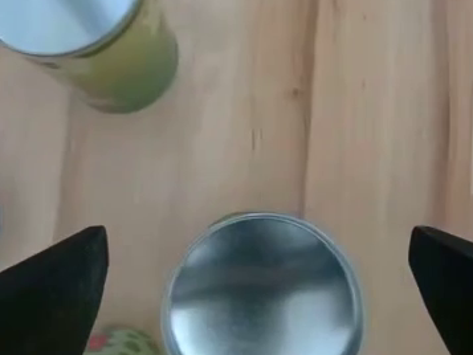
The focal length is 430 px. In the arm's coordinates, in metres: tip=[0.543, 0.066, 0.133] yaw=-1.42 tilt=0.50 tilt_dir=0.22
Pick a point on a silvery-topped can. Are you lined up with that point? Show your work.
Silvery-topped can: at (261, 305)
Spot straight below the gripper: (261, 238)
Offset right in the image ≈ 0.001 m
Offset up in the image ≈ -0.022 m
Image right, in the arm's axes = (cos(yaw), sin(yaw)) = (cos(-1.42), sin(-1.42)) = (0.150, -0.989)
Image up, in the arm's axes = (-sin(yaw), cos(yaw)) = (0.989, 0.150)
Move = offset right × image right + offset up × image up = 0.001 × (0.150, -0.989) + (-0.022) × (0.989, 0.150) = (-0.022, -0.004) m
Target = tip + move = (0.543, 0.066) + (-0.022, -0.004) = (0.521, 0.062) m
Length of the move = √((-0.022)² + (-0.004)²) = 0.022 m
Lined up (within 0.02 m)? 0.022 ≥ 0.02, so no
